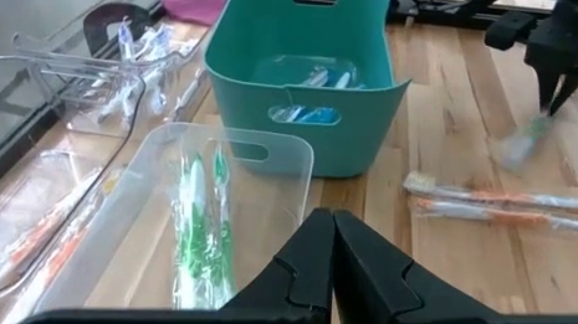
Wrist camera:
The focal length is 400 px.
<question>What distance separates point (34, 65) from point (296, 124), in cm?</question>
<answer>25.7cm.</answer>
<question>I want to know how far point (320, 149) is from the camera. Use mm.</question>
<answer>387mm.</answer>
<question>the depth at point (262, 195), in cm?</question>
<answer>40.0cm.</answer>
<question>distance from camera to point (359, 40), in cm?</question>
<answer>55.4cm.</answer>
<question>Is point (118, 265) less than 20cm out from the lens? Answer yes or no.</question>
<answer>No.</answer>
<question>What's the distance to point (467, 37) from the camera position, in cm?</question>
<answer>67.8cm.</answer>
